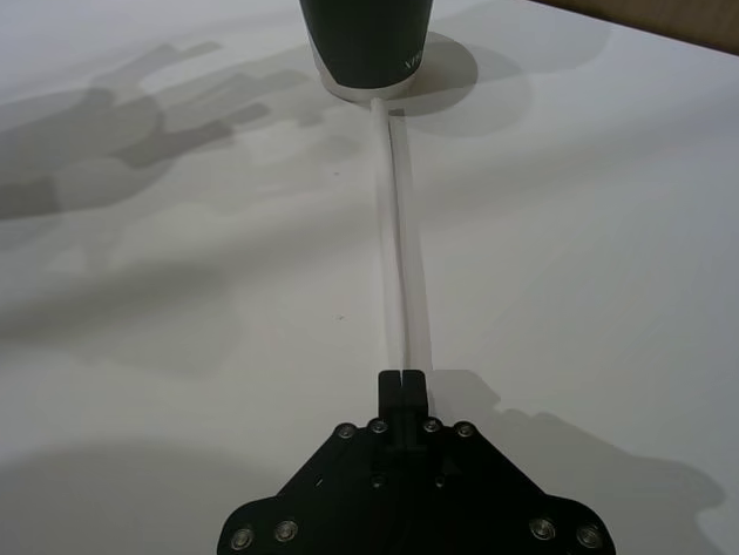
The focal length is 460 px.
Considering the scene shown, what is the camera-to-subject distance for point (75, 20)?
0.337m

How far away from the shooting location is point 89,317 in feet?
0.665

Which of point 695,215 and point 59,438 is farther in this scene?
point 695,215

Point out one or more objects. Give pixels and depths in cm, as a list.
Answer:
- cup (367, 42): 23.7 cm
- straw (390, 241): 22.1 cm

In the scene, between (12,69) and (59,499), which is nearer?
(59,499)

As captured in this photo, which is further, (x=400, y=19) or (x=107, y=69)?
(x=107, y=69)

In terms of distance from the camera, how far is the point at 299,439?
0.172 m

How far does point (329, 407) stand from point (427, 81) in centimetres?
21.1

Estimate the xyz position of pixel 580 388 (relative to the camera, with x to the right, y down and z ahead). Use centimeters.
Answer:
(8.4, 4.4, 18.2)

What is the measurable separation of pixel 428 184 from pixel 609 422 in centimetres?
13.8

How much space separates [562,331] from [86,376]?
199mm

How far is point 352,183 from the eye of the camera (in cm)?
24.3

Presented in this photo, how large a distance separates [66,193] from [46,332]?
0.277 feet

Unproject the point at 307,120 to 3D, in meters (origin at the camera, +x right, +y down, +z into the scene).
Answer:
(-0.036, -0.092, 0.270)

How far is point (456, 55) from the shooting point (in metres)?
0.301

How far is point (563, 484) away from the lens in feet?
0.535

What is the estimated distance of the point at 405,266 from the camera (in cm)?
21.4

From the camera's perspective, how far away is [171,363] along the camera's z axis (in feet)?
0.623
